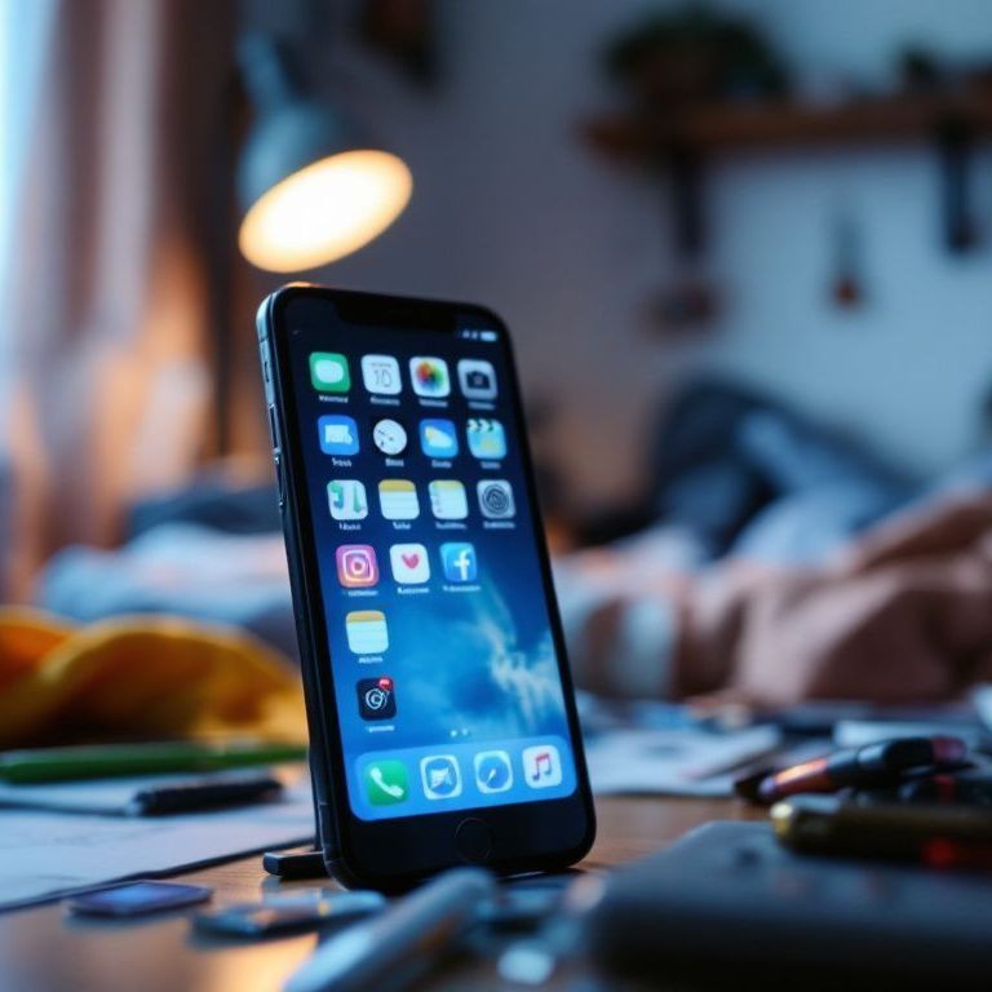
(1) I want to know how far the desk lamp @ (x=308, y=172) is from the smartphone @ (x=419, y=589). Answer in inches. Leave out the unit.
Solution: 27.3
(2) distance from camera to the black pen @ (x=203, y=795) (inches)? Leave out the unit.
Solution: 30.6
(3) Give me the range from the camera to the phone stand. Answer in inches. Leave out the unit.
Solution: 24.9
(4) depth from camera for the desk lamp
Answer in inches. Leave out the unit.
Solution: 51.5
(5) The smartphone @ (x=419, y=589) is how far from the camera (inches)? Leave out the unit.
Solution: 25.8
